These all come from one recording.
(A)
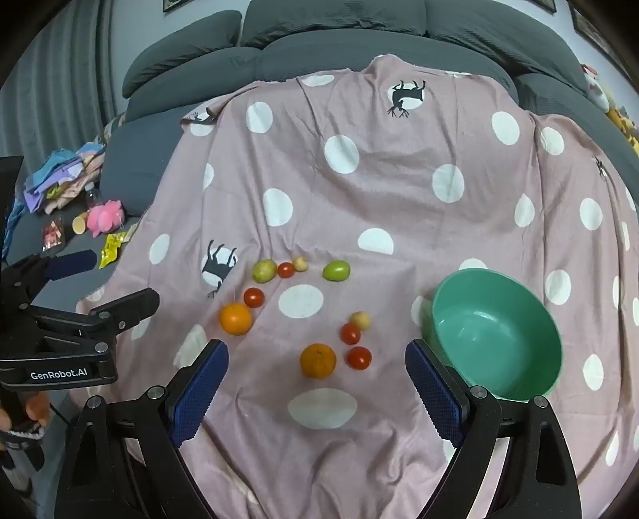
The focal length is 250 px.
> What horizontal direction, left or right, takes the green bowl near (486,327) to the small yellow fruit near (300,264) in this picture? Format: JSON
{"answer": "left"}
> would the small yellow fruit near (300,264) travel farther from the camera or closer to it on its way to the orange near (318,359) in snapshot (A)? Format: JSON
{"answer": "closer"}
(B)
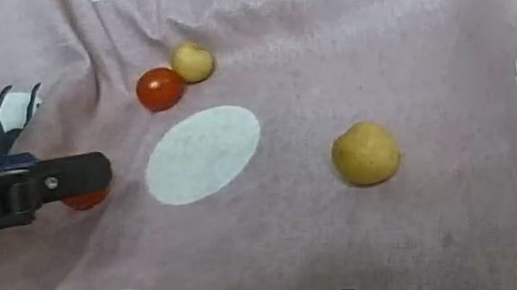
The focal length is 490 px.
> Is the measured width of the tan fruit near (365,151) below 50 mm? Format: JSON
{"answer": true}
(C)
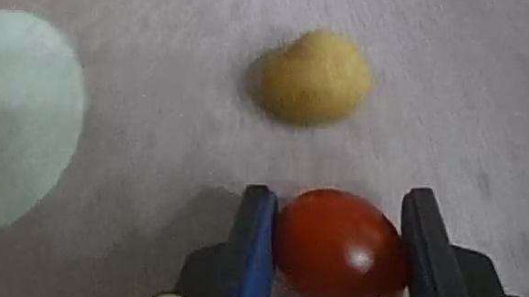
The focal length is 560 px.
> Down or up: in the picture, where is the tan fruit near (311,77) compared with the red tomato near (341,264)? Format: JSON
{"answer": "up"}
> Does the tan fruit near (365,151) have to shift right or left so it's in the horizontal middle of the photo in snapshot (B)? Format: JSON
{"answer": "left"}
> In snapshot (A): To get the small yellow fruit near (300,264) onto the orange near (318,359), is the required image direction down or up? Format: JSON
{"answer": "down"}
